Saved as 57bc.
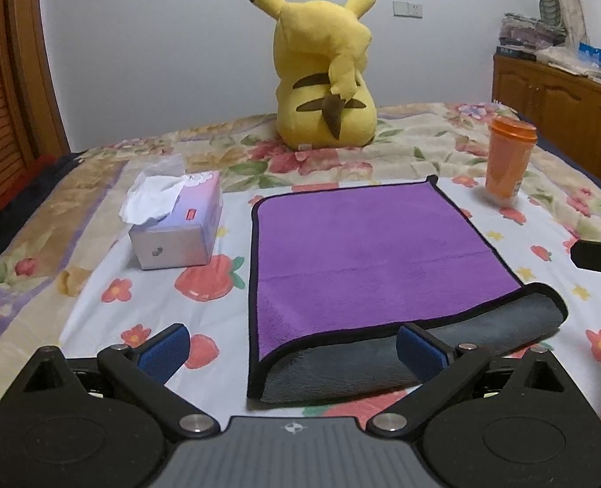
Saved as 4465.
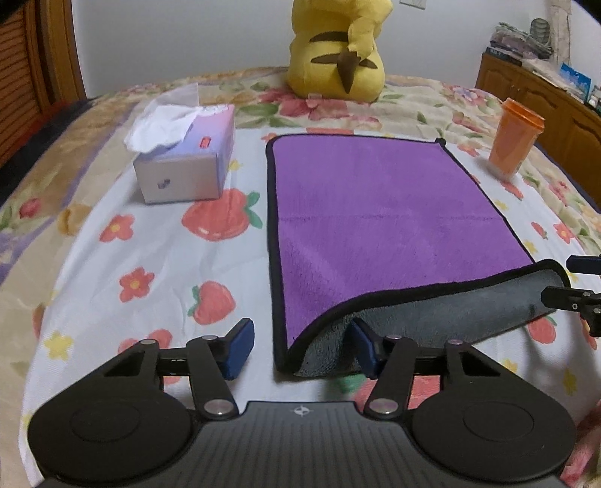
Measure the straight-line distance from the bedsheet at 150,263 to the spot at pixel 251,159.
0.187 meters
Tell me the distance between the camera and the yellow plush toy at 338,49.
0.471 meters
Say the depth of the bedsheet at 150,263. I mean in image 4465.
0.216 meters
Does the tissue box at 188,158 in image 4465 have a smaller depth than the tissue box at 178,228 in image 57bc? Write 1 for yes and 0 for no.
1
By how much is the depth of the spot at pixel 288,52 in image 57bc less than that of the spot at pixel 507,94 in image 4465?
0.493 meters
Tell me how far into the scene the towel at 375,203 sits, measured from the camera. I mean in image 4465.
0.285 meters
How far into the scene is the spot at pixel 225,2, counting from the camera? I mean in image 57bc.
1.243 meters
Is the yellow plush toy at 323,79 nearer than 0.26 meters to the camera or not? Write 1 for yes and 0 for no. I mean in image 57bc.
0
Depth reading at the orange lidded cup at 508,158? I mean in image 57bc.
0.404 meters
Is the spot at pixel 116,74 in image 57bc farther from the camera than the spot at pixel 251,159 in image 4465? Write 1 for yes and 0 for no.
1
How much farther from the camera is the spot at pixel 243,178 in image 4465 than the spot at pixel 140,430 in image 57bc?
0.253 meters
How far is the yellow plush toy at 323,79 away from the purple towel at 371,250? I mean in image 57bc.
0.451 meters
